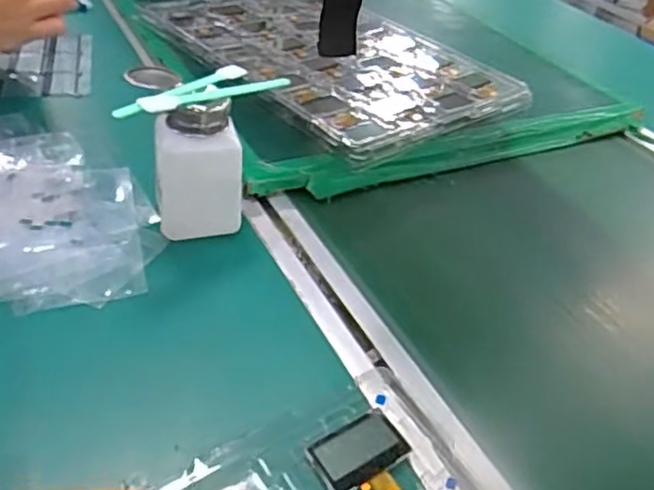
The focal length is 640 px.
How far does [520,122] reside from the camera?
0.630 meters

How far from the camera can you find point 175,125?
409mm

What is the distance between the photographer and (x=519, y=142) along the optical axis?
614mm

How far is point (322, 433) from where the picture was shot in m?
0.346

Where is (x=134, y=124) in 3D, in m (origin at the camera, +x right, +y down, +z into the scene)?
(-0.163, -0.104, 0.555)

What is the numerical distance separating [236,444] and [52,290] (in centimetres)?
15.6

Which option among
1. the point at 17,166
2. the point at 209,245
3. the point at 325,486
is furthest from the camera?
the point at 17,166

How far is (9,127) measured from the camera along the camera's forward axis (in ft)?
1.780

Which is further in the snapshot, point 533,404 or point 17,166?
point 17,166

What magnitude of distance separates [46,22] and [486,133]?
0.393 m

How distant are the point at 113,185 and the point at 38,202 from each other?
52mm

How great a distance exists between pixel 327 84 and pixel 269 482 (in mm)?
401

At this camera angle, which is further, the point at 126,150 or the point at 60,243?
the point at 126,150

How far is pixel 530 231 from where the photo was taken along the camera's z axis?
51.4 cm

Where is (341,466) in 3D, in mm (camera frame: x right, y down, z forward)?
(8, 106, 331)

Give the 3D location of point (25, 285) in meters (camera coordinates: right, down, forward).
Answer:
(-0.180, 0.022, 0.412)

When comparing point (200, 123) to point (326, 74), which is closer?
point (200, 123)

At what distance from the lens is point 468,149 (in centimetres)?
58.9

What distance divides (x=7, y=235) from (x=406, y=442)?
0.287 metres

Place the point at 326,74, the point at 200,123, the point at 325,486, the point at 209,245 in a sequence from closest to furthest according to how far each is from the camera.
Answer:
the point at 325,486 → the point at 200,123 → the point at 209,245 → the point at 326,74

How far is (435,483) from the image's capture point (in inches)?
13.02

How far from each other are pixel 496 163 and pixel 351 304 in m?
0.246

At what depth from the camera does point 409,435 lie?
34.9 cm
